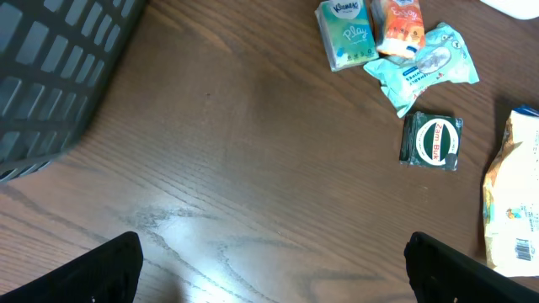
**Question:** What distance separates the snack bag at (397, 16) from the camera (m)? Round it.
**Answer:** 0.29m

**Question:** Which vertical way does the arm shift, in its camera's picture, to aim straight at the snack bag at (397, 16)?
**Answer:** up

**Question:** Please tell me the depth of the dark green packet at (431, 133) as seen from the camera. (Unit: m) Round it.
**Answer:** 0.32m

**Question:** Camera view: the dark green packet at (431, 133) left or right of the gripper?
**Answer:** right

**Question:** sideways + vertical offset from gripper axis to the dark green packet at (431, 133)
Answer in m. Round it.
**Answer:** 0.19m to the right, 0.05m down

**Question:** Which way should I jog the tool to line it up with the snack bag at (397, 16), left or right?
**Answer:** right

